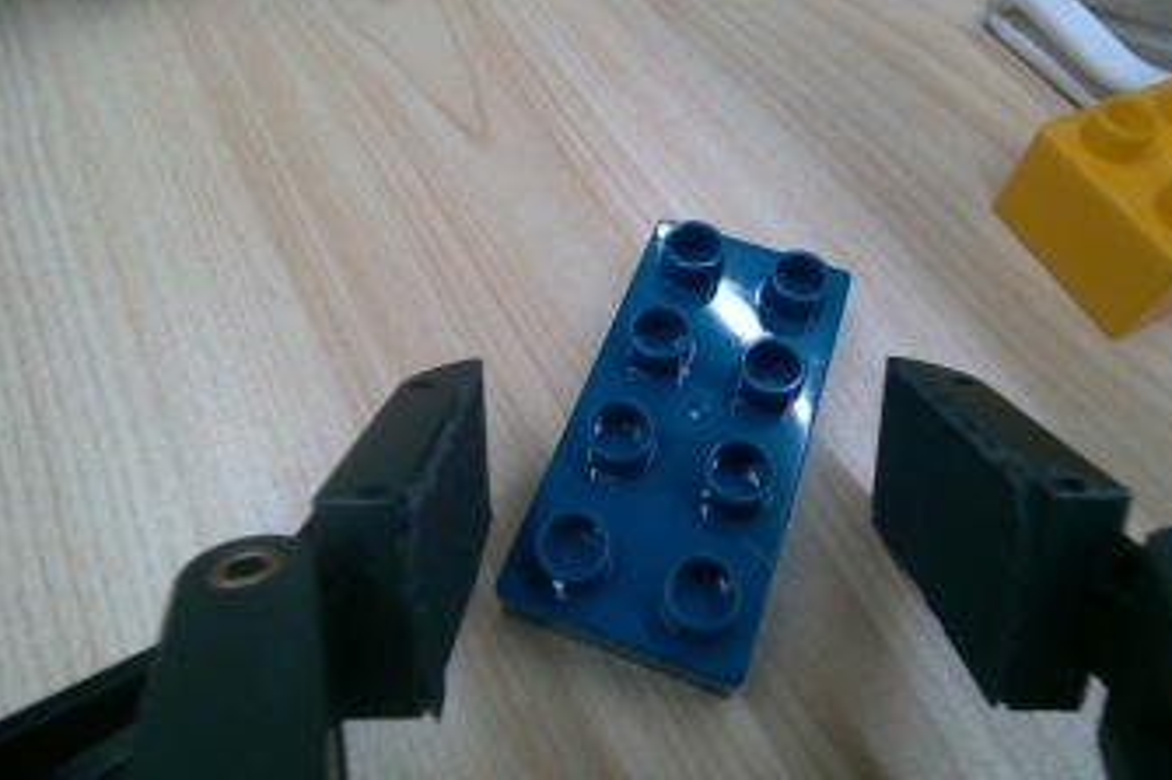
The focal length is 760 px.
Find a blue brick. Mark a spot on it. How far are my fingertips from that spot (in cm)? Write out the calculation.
Where the fingertips would meet: pixel (681, 405), depth: about 11.2 cm
Blue brick: pixel (641, 564), depth: about 9.3 cm
Forward = object depth - fingertip depth = 9.3 - 11.2 = -1.9 cm
Right of the fingertips: about -0.6 cm
Down from the fingertips: about 1.9 cm
Straight-line distance = sqrt(forward^2 + right^2 + down^2) = sqrt((-1.9)^2 + (-0.6)^2 + 1.9^2) = 2.8 cm
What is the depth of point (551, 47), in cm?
15.8
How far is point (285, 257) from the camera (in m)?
0.129
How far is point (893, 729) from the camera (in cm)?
9.3
